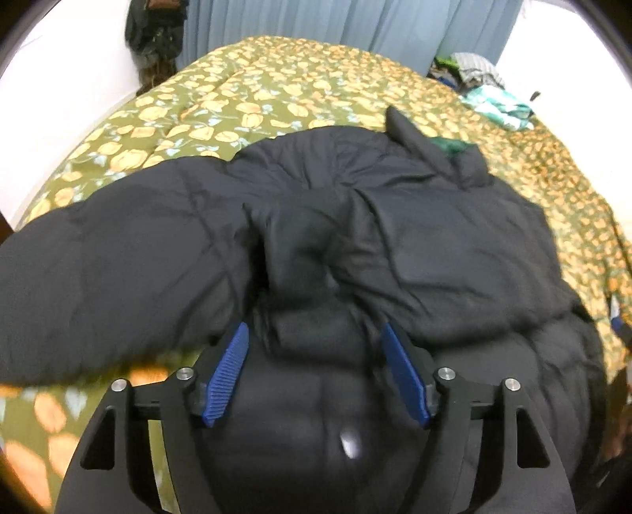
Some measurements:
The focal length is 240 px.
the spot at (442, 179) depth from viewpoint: 0.28 m
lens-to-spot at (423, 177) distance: 0.26 m
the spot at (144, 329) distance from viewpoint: 0.11 m
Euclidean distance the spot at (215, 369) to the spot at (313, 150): 0.23 m
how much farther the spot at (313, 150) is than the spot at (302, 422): 0.14 m
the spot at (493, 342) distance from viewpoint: 0.12 m
